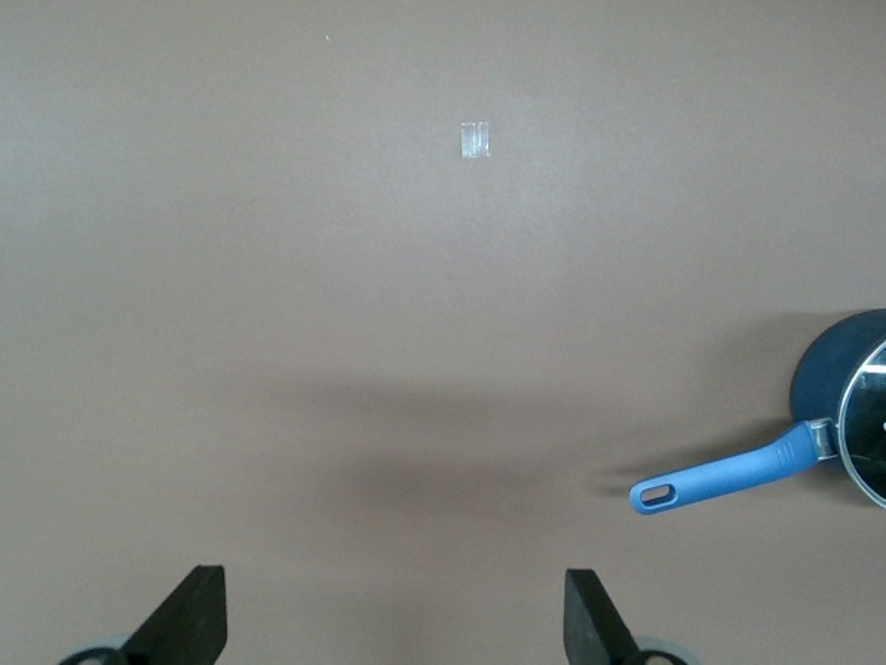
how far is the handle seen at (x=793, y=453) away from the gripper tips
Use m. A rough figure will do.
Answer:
0.42
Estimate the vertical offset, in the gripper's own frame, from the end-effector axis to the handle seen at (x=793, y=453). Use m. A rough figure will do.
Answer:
down 0.04
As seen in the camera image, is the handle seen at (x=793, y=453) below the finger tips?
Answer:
no
